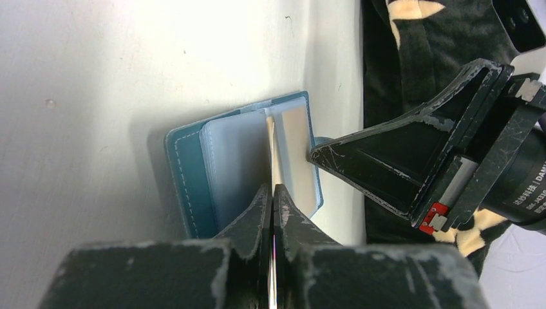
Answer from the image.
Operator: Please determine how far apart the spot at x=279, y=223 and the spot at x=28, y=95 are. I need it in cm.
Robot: 8.2 cm
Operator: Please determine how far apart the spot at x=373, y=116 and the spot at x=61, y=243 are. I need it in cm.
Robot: 42.1 cm
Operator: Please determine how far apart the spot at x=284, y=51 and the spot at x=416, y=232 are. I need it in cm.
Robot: 30.9 cm
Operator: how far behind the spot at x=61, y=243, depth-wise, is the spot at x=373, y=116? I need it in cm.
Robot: 35.1 cm
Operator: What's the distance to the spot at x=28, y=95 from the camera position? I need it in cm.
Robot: 7.7 cm
